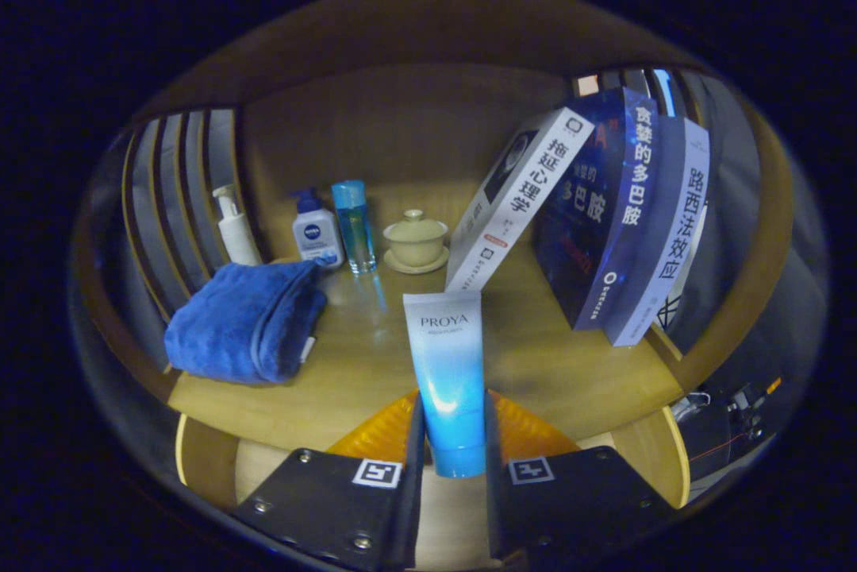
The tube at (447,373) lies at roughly 119mm from the camera.
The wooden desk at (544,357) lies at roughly 212mm from the camera.
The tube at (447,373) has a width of 33mm.
